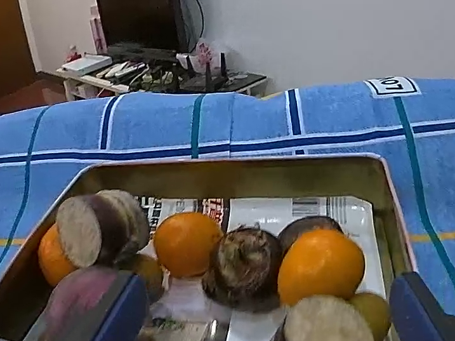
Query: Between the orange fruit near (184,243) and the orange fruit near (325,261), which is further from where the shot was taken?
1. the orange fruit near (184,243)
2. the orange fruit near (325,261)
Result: 1.
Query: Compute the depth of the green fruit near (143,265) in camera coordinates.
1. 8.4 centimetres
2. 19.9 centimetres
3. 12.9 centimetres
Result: 2.
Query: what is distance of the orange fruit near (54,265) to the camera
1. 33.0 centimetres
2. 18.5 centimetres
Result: 2.
